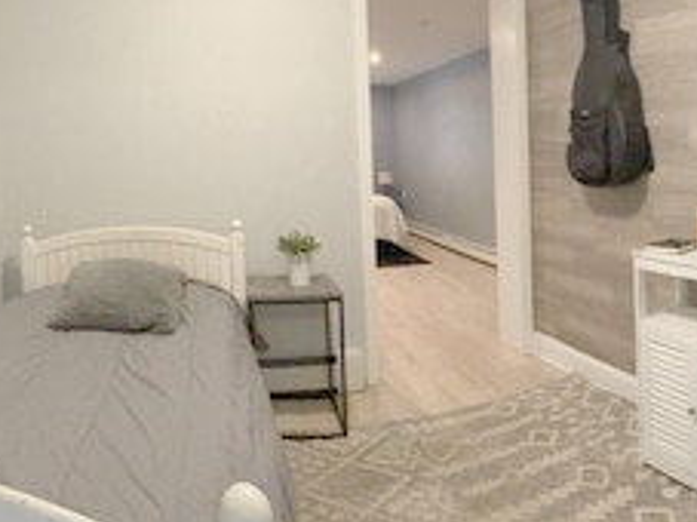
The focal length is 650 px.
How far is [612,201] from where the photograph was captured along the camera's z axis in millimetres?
2696

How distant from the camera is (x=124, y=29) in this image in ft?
10.8

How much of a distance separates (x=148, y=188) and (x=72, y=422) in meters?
1.84

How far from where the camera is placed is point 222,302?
2.84 m

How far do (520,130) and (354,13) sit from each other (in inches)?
39.8

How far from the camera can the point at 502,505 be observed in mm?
2010

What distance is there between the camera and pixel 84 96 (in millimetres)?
3364

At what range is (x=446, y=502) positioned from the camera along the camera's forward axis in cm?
209

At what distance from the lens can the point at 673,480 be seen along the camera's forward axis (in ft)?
6.40

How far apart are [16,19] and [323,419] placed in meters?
2.24

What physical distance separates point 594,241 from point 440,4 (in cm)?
302

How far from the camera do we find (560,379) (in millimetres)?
3005

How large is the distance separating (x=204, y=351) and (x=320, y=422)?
92cm

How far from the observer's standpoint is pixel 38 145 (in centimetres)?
342

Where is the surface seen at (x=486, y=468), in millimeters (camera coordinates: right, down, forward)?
(521, 712, 2269)

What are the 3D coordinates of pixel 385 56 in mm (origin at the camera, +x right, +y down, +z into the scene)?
(566, -2414, 7618)

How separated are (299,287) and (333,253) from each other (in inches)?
12.8

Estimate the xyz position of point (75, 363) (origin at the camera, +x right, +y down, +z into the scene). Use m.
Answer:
(-0.67, 0.26, 2.13)
